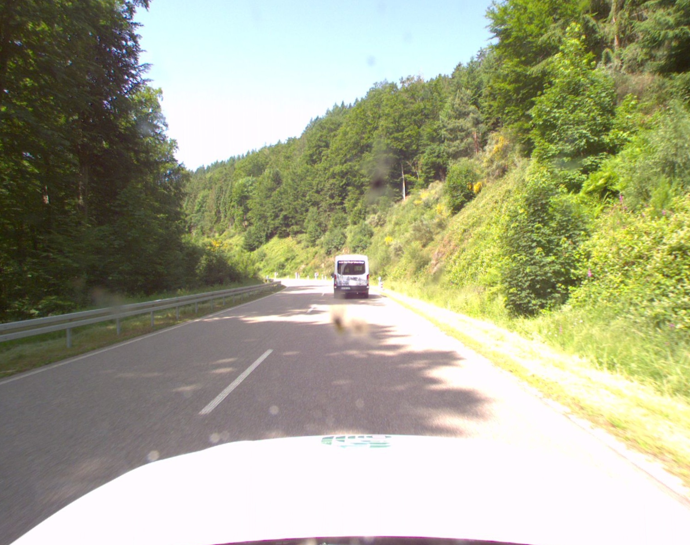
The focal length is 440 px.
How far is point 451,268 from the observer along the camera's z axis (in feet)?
89.4

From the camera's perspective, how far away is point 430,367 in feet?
22.2

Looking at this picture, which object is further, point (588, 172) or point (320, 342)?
point (588, 172)

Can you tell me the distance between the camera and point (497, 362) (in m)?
7.21

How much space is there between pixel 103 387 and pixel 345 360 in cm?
364

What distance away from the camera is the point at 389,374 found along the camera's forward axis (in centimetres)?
650

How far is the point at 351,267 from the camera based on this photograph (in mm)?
24022

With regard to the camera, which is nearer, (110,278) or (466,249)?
(110,278)

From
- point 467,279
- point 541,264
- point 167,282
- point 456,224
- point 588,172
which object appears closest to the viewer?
point 541,264

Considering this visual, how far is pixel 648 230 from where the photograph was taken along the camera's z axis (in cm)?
1171

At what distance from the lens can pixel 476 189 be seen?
39372mm

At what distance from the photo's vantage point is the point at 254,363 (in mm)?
7416

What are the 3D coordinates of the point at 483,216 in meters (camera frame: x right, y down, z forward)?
(8.84, -3.54, 27.79)

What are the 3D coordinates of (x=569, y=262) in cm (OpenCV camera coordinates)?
(607, -27, 1175)

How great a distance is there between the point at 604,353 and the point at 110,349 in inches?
381

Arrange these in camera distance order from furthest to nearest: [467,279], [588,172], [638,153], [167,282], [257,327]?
[167,282] → [467,279] → [588,172] → [638,153] → [257,327]

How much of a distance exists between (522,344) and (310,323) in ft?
20.8

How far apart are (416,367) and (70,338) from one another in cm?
935

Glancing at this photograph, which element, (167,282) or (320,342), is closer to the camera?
(320,342)

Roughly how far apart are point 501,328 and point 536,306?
3.92ft

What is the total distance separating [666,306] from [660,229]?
143 inches

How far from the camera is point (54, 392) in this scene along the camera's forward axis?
594cm

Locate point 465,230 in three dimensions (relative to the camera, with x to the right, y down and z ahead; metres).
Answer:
(8.00, -2.74, 28.96)
